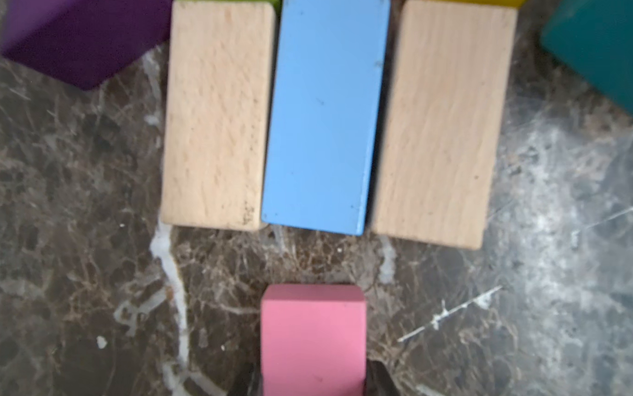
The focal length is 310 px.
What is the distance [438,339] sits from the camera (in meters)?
0.097

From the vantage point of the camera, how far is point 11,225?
4.19 inches

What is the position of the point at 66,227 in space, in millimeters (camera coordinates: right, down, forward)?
(-86, 10, 105)

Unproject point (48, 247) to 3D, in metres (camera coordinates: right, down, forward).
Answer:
(-0.094, 0.016, 0.106)

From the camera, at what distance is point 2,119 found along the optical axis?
10.6cm

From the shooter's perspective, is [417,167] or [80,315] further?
[80,315]

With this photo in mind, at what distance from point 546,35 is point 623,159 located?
1.64 inches

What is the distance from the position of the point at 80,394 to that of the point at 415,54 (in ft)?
0.490

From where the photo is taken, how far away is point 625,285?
0.093 meters

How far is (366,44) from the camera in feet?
0.272

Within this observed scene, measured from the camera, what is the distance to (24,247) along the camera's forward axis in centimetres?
10.6

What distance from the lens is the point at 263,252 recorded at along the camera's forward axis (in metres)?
0.100

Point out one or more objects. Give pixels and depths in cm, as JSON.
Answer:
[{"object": "blue brick", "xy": [325, 111], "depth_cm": 8.4}]

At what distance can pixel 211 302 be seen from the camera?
0.102 m

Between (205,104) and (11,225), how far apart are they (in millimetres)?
86

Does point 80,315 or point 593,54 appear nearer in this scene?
point 593,54

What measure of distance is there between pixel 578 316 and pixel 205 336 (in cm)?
11.7
